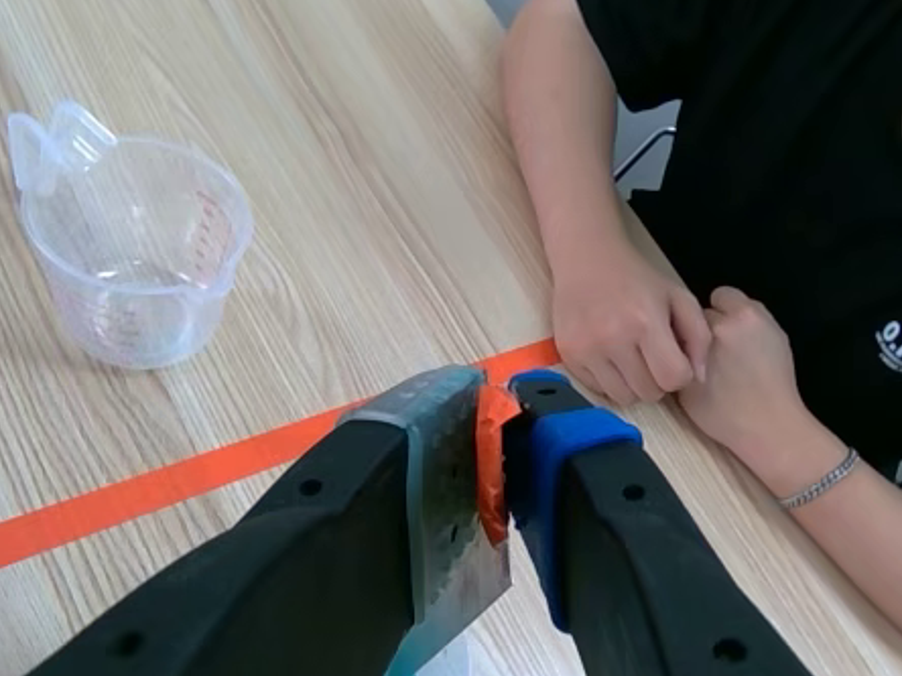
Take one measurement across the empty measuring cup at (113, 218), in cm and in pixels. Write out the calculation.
Real size ≈ 10.3 cm
Edges: (69, 337), (144, 138)
Apparent size = sqrt((144 - 69)^2 + (337 - 138)^2) = 213 px
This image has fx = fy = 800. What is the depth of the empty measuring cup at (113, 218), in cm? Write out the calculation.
Distance from the camera = focal length * real size / apparent size = 800 * 10.3 / 213 = 38.7 cm
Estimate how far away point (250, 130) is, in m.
0.522
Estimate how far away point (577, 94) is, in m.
0.602
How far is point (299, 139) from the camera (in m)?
0.537
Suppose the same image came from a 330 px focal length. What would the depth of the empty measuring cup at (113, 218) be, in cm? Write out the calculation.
Distance from the camera = focal length * real size / apparent size = 330 * 10.3 / 213 = 16.0 cm
